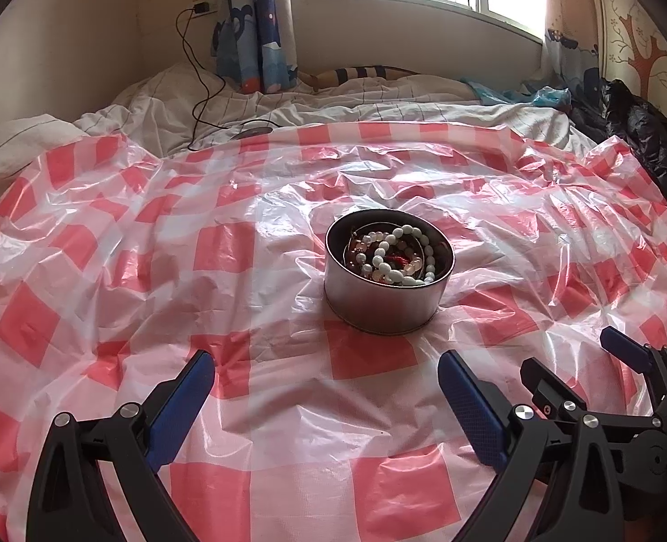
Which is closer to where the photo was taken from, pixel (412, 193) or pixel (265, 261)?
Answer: Going with pixel (265, 261).
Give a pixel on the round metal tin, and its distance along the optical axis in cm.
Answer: (387, 298), 17.1 centimeters
